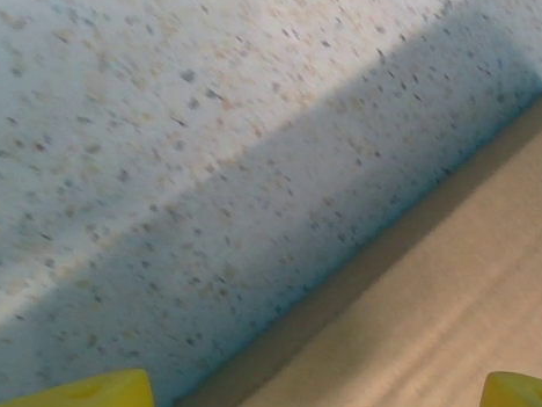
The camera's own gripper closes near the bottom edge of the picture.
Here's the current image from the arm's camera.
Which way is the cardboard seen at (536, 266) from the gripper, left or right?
Easy: right.
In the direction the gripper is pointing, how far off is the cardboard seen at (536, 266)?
4.3 cm from the fingertips.
